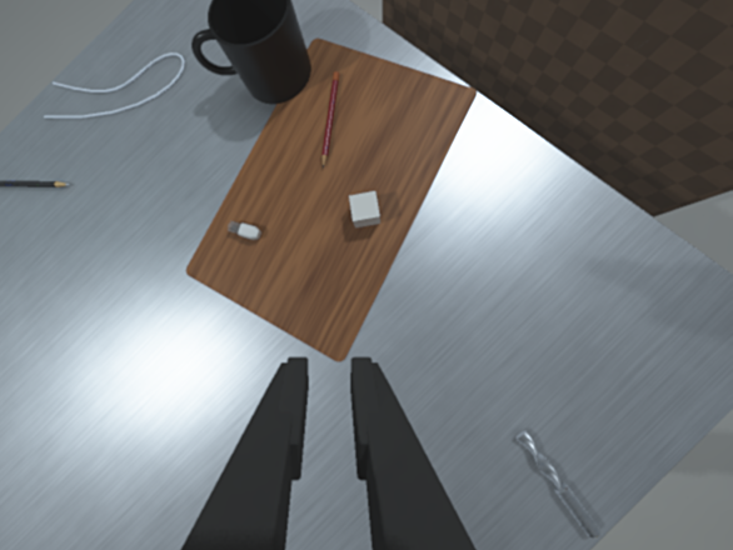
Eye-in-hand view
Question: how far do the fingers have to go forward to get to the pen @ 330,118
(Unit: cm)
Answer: Around 31.6 cm

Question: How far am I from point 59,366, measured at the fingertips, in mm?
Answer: Around 441 mm

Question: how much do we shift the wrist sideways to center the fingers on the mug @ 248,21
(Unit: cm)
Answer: Left by 9.4 cm

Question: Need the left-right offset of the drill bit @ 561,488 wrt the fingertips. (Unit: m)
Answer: Right by 0.194 m

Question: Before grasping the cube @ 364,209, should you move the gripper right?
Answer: Yes

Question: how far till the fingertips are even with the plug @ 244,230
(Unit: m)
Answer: Around 0.260 m

